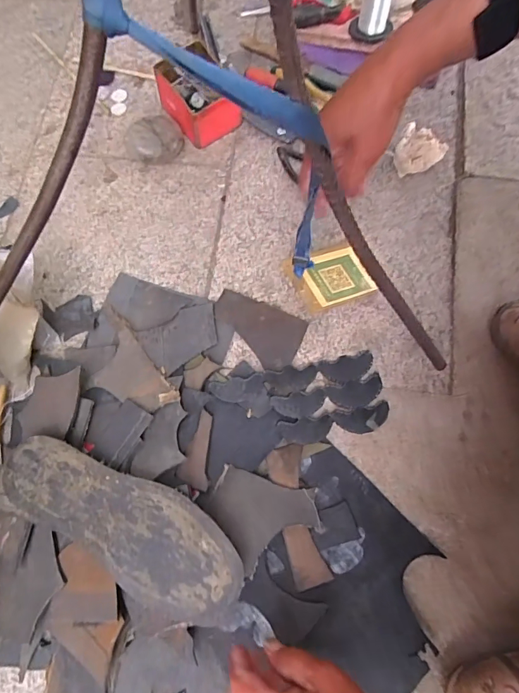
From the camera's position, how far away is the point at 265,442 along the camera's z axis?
478mm

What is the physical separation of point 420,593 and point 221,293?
41.4 cm

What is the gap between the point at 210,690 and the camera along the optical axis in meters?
0.386

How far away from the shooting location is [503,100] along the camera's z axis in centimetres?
65.7

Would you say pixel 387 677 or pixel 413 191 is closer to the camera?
pixel 387 677

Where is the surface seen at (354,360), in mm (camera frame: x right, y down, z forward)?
(111, 22, 528)

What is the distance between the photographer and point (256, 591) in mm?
398

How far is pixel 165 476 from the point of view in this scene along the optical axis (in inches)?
17.29

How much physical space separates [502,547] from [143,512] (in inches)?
14.89

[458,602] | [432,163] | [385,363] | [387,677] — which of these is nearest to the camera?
[387,677]

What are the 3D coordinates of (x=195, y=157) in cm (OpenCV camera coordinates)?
(-9.6, -26.2, 64.8)

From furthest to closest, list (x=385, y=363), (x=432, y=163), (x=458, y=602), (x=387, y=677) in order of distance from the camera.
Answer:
(x=432, y=163)
(x=385, y=363)
(x=458, y=602)
(x=387, y=677)

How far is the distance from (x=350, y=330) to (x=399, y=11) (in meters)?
0.446

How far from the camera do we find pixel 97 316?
0.554m

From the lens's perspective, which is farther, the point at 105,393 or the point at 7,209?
the point at 7,209

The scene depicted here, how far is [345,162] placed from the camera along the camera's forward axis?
0.394 m

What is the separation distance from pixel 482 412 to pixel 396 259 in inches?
8.37

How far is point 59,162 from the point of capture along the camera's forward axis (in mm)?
316

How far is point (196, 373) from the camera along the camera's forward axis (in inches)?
20.01

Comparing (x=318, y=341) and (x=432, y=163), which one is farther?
(x=432, y=163)

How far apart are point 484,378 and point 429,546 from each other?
200mm

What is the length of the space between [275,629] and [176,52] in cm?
45.4

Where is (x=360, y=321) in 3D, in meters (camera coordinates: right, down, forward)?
(0.121, -0.026, 0.549)
